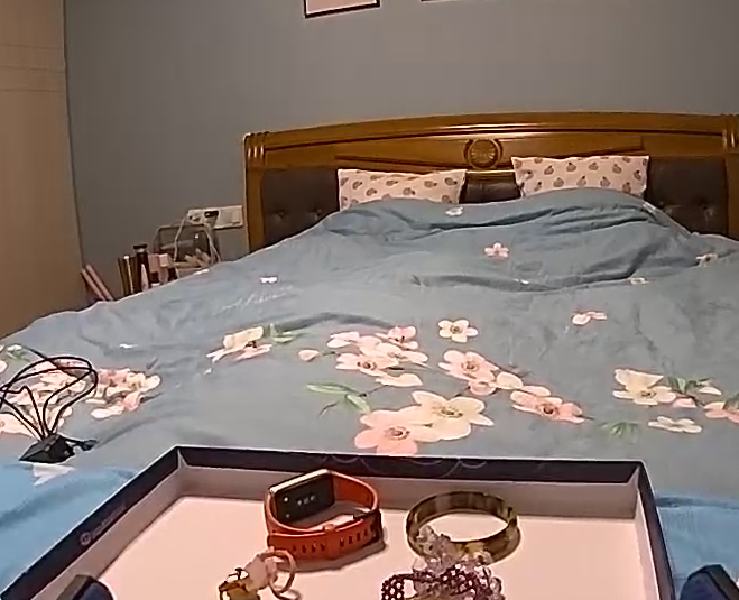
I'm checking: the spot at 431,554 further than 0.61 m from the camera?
No.

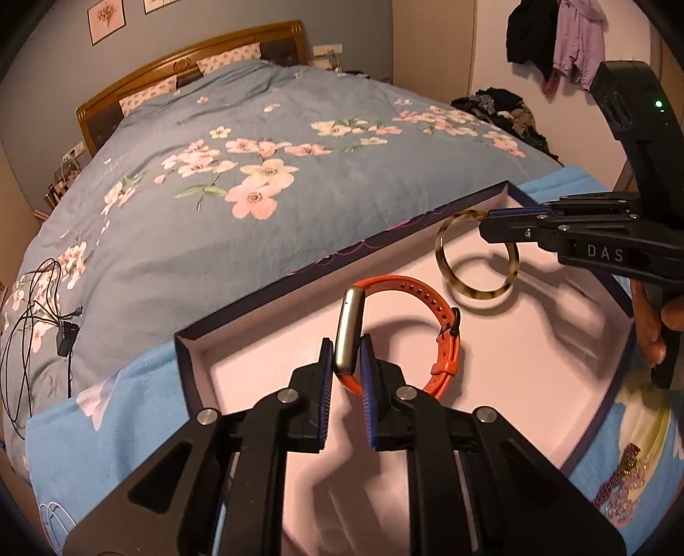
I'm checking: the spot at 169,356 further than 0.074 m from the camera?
Yes.

